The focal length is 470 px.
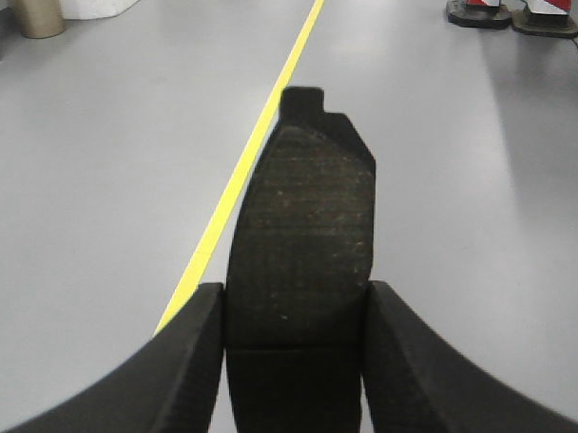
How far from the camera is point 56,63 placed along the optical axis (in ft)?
8.022

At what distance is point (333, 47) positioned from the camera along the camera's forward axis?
2605 millimetres

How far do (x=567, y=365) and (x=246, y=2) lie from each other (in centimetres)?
282.0

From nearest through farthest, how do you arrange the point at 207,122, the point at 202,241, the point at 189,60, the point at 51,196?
the point at 202,241
the point at 51,196
the point at 207,122
the point at 189,60

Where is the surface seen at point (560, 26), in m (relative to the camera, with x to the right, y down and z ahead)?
(1.625, -1.144, 2.770)

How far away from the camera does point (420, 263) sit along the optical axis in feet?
3.741

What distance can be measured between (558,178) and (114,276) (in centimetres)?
161.1

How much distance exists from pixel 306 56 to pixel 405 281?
1.758 m

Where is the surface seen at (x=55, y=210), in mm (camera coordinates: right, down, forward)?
(-637, -18, 1293)

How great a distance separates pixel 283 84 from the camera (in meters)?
2.199

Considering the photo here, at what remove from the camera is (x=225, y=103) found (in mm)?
2140

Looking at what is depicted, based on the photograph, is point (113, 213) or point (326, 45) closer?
point (113, 213)

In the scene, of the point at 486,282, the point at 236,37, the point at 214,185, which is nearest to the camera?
the point at 486,282

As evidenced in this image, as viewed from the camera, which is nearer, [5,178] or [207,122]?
[5,178]

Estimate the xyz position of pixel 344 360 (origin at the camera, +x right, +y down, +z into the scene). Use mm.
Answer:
(14, 37, 123)

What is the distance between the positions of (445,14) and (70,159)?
8.330 feet

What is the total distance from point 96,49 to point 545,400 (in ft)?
8.446

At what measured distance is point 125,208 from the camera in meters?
1.302

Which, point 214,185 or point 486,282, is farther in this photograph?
point 214,185

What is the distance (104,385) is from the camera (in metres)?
0.081

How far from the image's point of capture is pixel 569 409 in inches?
44.80

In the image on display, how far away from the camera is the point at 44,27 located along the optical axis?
2.639 m

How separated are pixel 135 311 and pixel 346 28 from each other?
231.8cm
